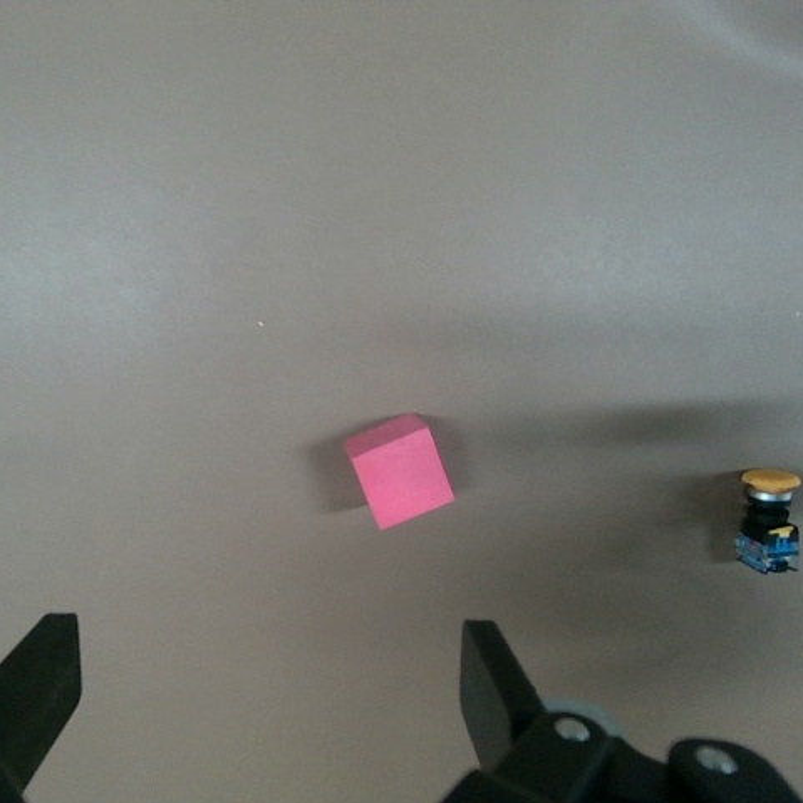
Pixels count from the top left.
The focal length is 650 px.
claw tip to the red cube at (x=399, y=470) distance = 313 mm
